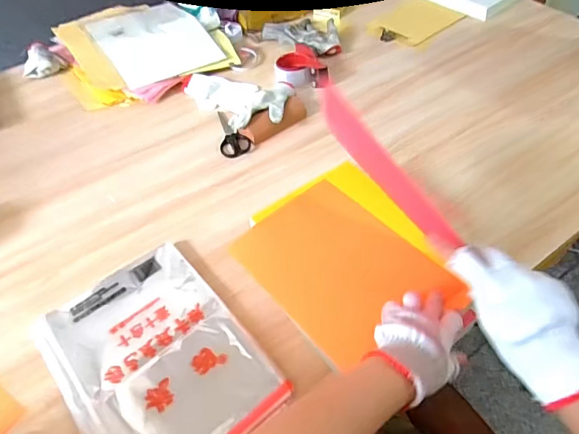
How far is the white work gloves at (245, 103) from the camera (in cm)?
99.2
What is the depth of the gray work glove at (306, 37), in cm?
118.4
